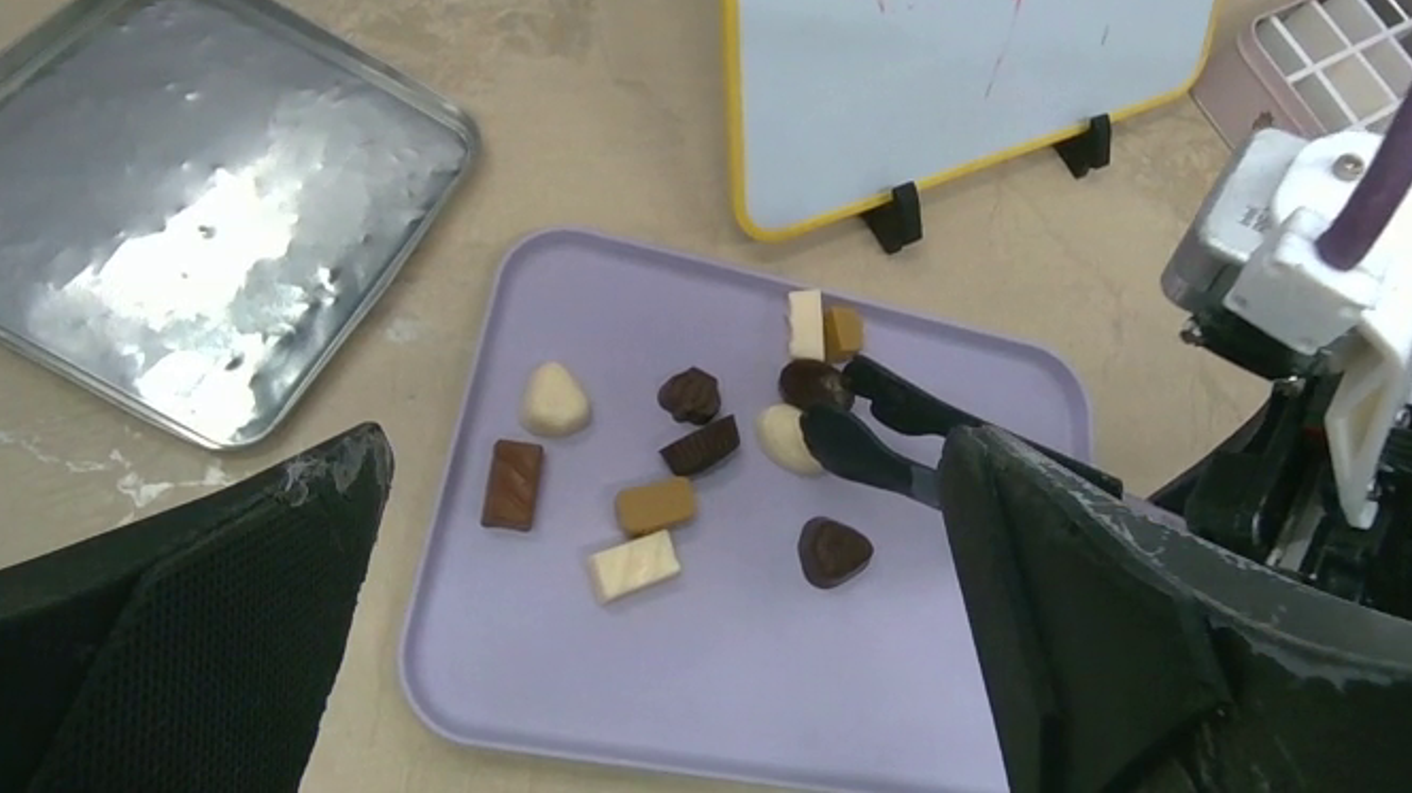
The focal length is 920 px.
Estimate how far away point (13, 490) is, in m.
0.333
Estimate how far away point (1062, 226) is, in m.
0.532
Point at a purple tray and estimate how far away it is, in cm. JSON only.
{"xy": [747, 677], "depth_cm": 38.0}
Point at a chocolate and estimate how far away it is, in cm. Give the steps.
Pixel: (702, 447)
Opposite edges: (669, 466), (737, 432)
Span in pixels = √((737 − 669)² + (466 − 432)²) = 76 px
Real span ≈ 3.3 cm
Distance from the camera = focal length × real span / span in pixels = 920 × 3.3 / 76 = 39.9 cm
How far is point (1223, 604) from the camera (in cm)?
8.0
